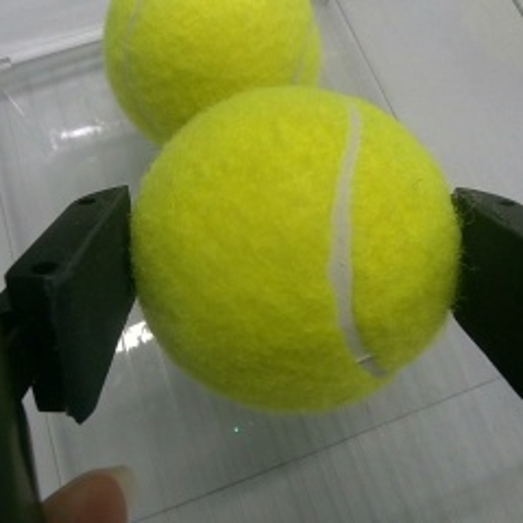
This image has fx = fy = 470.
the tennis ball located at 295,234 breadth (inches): 2.7
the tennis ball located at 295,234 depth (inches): 3.3
